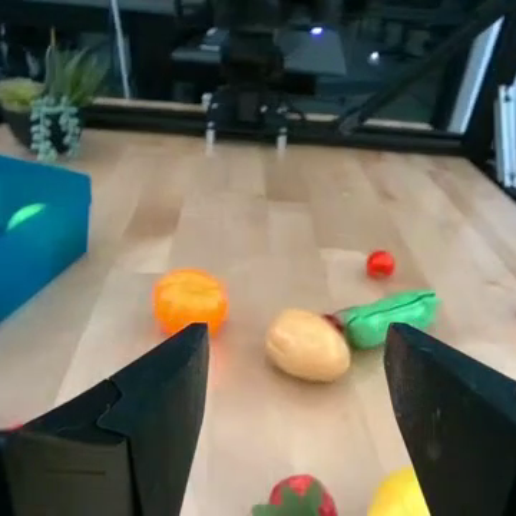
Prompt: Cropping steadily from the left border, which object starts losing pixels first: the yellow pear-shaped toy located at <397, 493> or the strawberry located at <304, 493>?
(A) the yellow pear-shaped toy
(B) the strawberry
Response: B

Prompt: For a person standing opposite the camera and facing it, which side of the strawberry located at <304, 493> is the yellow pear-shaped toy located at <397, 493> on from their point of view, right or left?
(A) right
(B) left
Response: B

